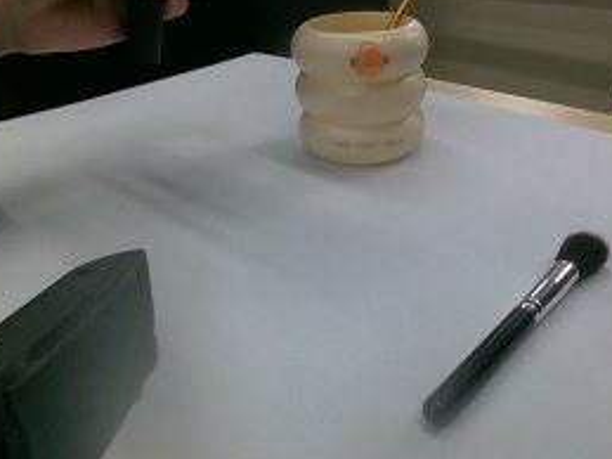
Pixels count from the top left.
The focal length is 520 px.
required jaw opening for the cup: 9.6 centimetres
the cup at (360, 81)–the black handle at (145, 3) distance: 15.4 centimetres
